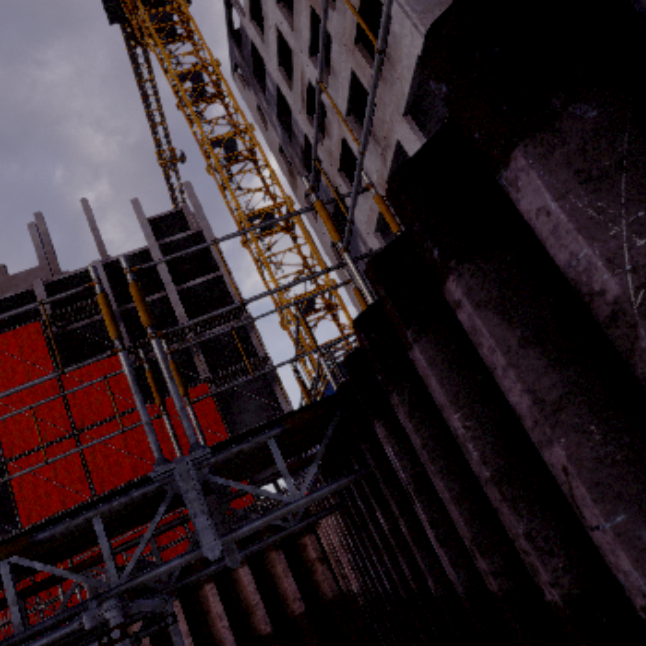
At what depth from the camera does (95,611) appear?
300 centimetres

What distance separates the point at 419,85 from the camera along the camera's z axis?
21.3 metres

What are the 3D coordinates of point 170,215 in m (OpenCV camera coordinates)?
(-13.74, -9.76, 53.27)

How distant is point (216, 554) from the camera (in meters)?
3.15

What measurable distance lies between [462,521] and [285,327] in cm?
2641

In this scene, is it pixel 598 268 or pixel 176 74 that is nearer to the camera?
pixel 598 268

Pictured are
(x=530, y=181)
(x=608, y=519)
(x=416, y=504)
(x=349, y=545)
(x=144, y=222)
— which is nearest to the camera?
(x=530, y=181)

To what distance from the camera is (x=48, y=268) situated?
4530cm

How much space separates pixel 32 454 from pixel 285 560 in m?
30.4

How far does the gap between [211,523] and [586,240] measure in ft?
9.02

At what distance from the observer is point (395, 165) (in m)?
24.3

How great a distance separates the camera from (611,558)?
1.38 m

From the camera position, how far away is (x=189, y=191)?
145 ft

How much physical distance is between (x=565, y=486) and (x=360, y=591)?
544 centimetres

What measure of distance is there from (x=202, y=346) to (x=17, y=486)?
45.2 ft

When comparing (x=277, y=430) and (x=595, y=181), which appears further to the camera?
(x=277, y=430)

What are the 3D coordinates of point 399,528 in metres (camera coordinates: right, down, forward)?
(0.47, 1.26, 3.65)

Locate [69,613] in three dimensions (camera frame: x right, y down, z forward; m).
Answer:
(-1.28, 1.47, 3.05)

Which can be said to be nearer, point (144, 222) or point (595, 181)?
point (595, 181)

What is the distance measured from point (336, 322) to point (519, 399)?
24836mm

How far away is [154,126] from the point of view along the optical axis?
64272 millimetres

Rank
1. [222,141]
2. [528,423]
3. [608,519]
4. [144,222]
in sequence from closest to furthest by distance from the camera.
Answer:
1. [608,519]
2. [528,423]
3. [222,141]
4. [144,222]

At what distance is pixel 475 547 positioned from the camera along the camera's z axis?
2262 millimetres
